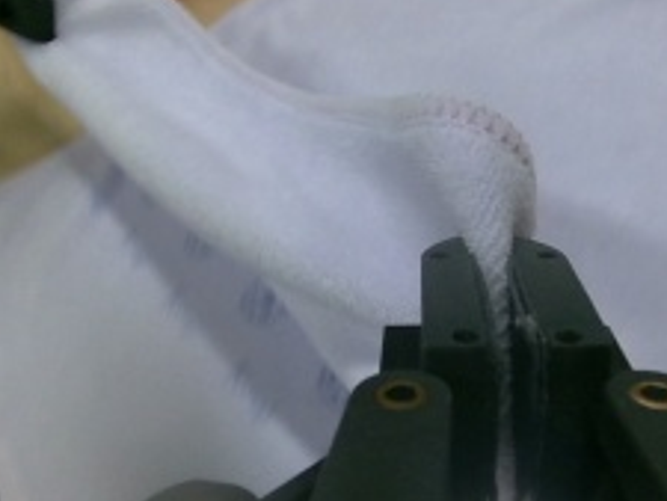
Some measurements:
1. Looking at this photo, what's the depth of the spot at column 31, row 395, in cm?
27.4cm.
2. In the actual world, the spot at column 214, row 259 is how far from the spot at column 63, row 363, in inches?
2.8in.
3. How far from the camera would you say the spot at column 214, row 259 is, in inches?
11.1in.
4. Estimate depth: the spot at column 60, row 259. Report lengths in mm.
326mm.
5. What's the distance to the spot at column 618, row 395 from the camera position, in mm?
66mm.
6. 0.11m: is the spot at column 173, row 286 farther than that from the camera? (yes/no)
Yes.
